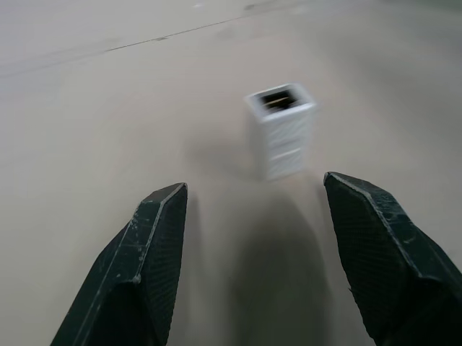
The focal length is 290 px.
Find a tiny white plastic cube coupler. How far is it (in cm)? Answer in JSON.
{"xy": [281, 130], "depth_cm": 9.9}
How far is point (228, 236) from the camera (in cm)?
10.2
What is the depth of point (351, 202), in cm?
8.0
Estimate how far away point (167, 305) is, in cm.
7.3
